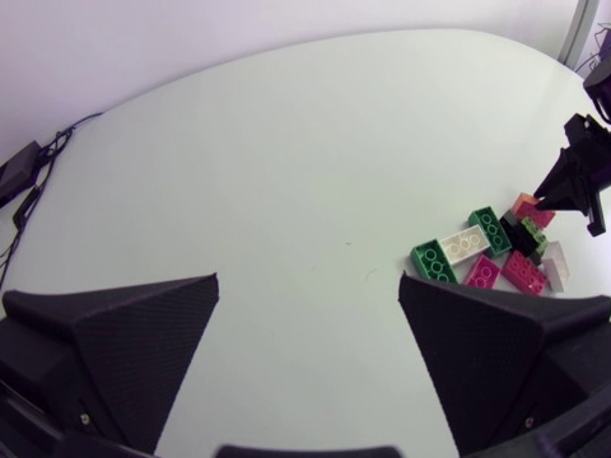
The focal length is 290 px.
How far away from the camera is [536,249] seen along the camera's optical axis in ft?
0.91

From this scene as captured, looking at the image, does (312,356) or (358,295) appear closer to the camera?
(312,356)

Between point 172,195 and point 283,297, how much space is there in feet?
0.74

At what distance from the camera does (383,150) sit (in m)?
0.40

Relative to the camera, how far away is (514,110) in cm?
43.5

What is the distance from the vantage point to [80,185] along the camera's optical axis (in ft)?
1.41

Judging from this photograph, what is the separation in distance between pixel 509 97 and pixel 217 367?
70.3 centimetres

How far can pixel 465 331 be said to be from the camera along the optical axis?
6.9 cm

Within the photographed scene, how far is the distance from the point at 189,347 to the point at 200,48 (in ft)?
2.14

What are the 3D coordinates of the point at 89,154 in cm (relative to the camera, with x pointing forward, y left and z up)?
(47.1, 45.6, 14.7)

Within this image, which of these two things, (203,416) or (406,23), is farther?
(406,23)

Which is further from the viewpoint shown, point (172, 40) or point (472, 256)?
point (172, 40)

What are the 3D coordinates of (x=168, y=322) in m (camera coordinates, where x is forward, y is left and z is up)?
(0.076, 0.040, -0.028)

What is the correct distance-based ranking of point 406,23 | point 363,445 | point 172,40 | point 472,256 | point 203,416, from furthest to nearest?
point 406,23 → point 172,40 → point 472,256 → point 203,416 → point 363,445

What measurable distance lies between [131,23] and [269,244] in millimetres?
546

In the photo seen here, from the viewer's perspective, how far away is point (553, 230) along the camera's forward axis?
31.2cm

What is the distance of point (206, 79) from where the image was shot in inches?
21.35

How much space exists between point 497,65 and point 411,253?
0.60 metres

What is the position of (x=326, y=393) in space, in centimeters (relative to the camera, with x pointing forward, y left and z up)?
(26.0, -2.1, -16.8)

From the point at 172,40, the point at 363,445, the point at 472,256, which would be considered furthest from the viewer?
the point at 172,40

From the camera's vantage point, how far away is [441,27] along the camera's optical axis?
25.03 inches

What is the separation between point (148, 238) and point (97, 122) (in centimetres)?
41.5

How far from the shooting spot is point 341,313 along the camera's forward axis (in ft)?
0.98
